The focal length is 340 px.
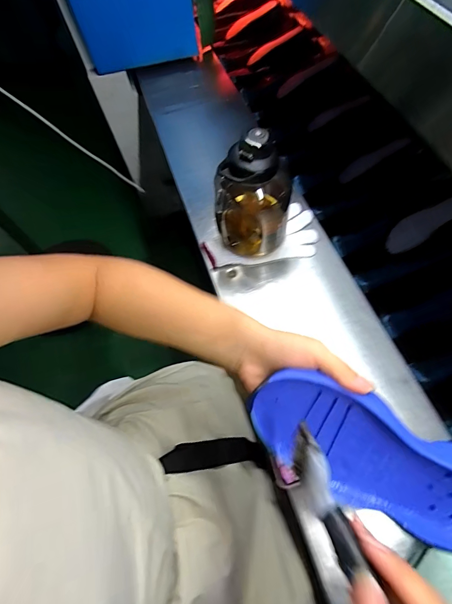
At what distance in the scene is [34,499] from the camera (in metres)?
0.204

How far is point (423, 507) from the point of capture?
0.288 meters

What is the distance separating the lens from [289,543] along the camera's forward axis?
0.509 meters

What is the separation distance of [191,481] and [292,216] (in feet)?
1.583

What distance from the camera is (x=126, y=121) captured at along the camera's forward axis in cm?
113.2

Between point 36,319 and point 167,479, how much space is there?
8.61 inches

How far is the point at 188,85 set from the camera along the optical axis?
89.6 centimetres

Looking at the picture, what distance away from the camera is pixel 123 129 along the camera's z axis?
3.846 feet

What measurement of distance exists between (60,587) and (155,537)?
12.4 cm

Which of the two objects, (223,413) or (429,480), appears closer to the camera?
(429,480)

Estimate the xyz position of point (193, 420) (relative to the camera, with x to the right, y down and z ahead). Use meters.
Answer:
(-0.041, 0.157, 0.500)

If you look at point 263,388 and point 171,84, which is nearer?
point 263,388

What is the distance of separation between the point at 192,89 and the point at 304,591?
105.3 centimetres

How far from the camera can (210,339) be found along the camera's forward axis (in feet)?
1.058

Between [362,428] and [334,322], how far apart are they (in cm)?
30.6

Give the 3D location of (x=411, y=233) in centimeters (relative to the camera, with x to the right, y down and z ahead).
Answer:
(38.7, -14.4, 66.3)

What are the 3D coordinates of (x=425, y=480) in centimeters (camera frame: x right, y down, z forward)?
(16.4, 14.3, 28.3)

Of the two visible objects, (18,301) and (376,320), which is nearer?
(18,301)

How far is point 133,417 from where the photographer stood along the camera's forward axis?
0.468 metres

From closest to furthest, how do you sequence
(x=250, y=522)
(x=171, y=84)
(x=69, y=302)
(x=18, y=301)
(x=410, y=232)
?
(x=18, y=301), (x=69, y=302), (x=250, y=522), (x=410, y=232), (x=171, y=84)

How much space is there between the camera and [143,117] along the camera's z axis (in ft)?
3.551

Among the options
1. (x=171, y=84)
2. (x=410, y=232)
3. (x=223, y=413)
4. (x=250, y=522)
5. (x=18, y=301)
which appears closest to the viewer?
(x=18, y=301)

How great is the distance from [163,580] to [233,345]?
0.648 ft
